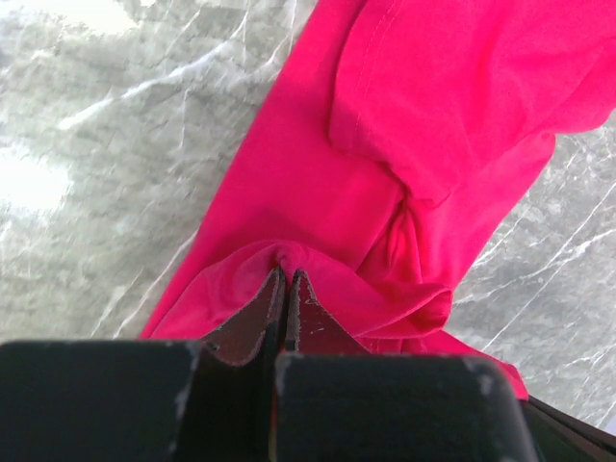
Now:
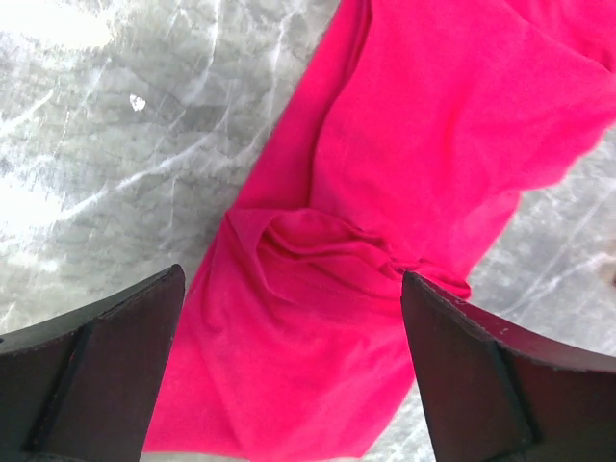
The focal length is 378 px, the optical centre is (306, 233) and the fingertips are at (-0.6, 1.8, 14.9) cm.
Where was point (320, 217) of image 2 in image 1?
[342, 145]
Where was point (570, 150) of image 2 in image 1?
[613, 91]
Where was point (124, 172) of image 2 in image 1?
[131, 79]
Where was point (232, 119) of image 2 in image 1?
[251, 27]
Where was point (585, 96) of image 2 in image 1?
out of view
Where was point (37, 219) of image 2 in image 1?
[34, 126]
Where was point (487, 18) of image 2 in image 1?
out of view
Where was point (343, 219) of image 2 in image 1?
[365, 150]
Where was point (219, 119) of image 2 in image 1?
[237, 26]
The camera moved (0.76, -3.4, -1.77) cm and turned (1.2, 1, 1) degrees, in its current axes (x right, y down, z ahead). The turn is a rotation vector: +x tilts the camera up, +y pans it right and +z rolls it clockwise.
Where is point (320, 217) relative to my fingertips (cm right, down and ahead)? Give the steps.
Same point in image 1: (342, 145)
Lens distortion: small
Corrected for the turn = (342, 145) rotated by (-1.2, -1, -1) degrees = (334, 153)
Parallax in y = 153 - 217 = -64 px
Pixels from centre = 153 - 233 = -80 px
Depth = (focal length · move down - pixels from centre · move ahead) / parallax = (378 · (-3.4) - (-80) · (-1.77)) / (-64) = (-1285.2 - 141.6) / (-64) = -1426.8 / (-64) = 22.3 cm
Right of the camera = (x - centre x) · depth / focal length = (320 - 306) · 22.3 / 378 = 0.8 cm
Down from the camera = (y - centre y) · depth / focal length = (217 - 233) · 22.3 / 378 = -0.9 cm
From the fingertips = (right, down, depth) - fingertips = (0.8, -0.9, 22.3) - (-0.6, 1.8, 14.9) = (1.4, -2.7, 7.4) cm
Between the fingers? no
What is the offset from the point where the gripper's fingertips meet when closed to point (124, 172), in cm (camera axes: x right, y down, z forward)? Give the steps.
Same point in image 1: (131, 79)
Lens distortion: small
Corrected for the turn = (131, 79) rotated by (-1.2, -1, -1) degrees = (122, 90)
Parallax in y = 90 - 172 = -82 px
Pixels from centre = 90 - 233 = -143 px
Depth = (focal length · move down - pixels from centre · move ahead) / parallax = (378 · (-3.4) - (-143) · (-1.77)) / (-82) = (-1285.2 - 253.11) / (-82) = -1538.31 / (-82) = 18.8 cm
Right of the camera = (x - centre x) · depth / focal length = (124 - 306) · 18.8 / 378 = -9.1 cm
Down from the camera = (y - centre y) · depth / focal length = (172 - 233) · 18.8 / 378 = -3.0 cm
From the fingertips = (right, down, depth) - fingertips = (-9.1, -3.0, 18.8) - (-0.6, 1.8, 14.9) = (-8.5, -4.8, 3.9) cm
Between the fingers? no
